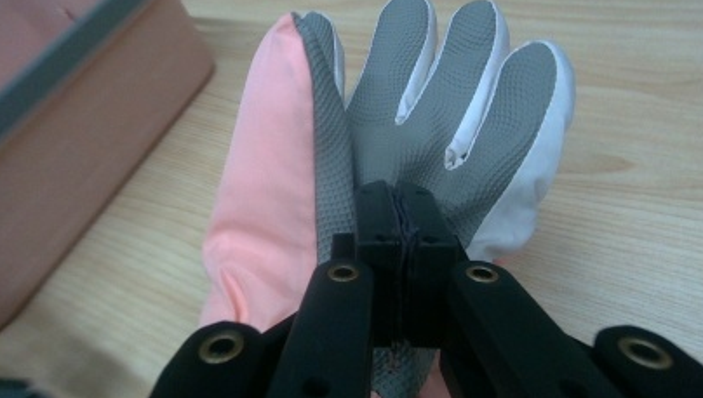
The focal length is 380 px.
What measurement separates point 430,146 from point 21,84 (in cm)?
20.4

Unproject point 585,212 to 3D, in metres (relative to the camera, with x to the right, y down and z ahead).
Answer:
(0.110, 0.007, 0.176)

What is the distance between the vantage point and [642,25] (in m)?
0.228

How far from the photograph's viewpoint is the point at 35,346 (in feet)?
0.679

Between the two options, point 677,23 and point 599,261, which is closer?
point 599,261

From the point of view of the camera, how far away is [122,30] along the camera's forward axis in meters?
0.223

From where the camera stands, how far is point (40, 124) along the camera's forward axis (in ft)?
0.657

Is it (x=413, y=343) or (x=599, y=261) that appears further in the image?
(x=599, y=261)

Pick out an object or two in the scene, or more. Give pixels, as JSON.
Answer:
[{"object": "grey textured palm", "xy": [420, 101]}, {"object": "grey fabric", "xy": [388, 145]}]

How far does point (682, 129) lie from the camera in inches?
7.37

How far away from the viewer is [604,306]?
154mm

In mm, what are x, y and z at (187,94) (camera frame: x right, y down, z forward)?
(-124, -79, 283)

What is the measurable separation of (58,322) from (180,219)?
8.5 cm

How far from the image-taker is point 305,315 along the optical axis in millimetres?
60

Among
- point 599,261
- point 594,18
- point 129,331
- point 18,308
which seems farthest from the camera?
point 594,18

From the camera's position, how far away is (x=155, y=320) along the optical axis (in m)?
0.199

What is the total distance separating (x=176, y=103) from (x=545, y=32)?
0.260 m

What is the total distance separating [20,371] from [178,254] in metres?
0.099
